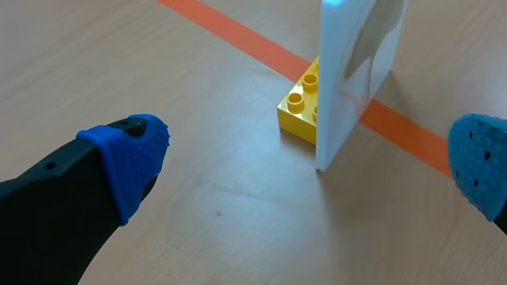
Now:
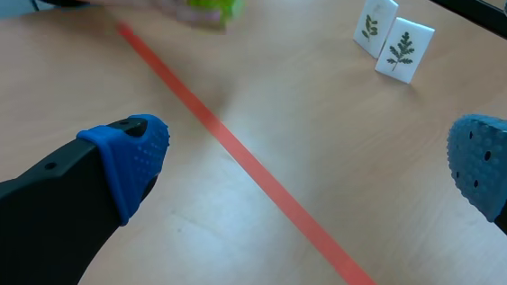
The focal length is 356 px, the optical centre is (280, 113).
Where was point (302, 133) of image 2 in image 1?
hidden
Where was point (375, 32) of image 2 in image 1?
out of view
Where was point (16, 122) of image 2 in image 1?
out of view
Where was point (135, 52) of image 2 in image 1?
out of view
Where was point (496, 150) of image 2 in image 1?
on the gripper
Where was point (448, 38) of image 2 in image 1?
out of view
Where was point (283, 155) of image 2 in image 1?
hidden
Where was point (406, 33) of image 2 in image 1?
out of view
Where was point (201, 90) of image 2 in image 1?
out of view
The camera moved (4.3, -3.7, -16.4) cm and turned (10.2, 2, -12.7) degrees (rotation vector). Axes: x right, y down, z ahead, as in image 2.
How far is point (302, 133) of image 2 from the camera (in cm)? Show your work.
In image 1: hidden, so can't triangulate
Depth ~ 43.7 cm
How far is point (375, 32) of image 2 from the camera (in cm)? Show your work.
In image 1: out of view, so can't triangulate
Depth ~ 56.3 cm
